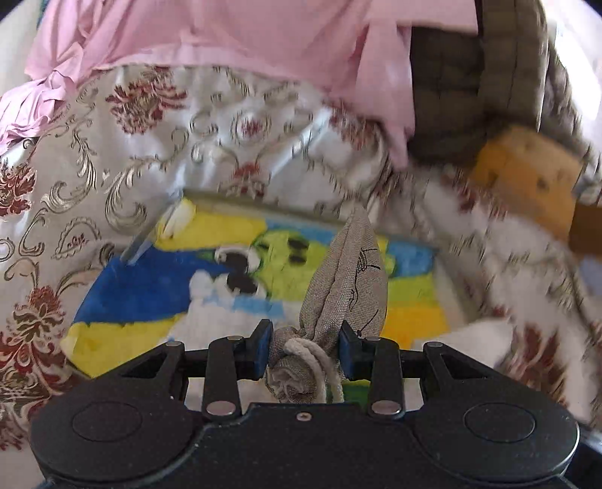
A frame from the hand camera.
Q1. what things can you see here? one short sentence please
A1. there's a black gripper, a small drawstring pouch, a bright cartoon-patterned item, floral fabric, pink cloth, a dark tufted cushion and something orange-brown that looks wooden.

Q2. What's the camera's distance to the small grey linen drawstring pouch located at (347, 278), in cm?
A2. 14.5

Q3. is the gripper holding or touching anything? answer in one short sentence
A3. yes, it's holding a small greyish-beige fabric pouch tied with a pale cord.

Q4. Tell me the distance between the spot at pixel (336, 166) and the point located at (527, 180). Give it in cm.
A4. 37.3

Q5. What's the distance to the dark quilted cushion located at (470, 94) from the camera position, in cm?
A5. 44.2

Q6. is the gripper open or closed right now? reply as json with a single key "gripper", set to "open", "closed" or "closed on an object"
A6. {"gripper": "closed on an object"}

